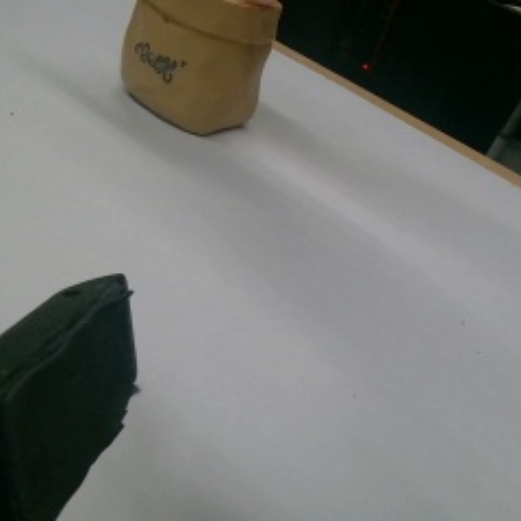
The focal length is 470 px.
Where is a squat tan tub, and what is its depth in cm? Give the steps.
Location: (198, 66)
Edge pixels: (122, 68), (263, 68)
Span in pixels = 263 - 122 = 141 px
Actual span: about 8.4 cm
Depth = focal length * actual span / span in pixels = 470 * 8.4 / 141 = 28.0 cm
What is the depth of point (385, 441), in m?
0.156
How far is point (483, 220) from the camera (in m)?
0.319
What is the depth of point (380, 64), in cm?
181.5
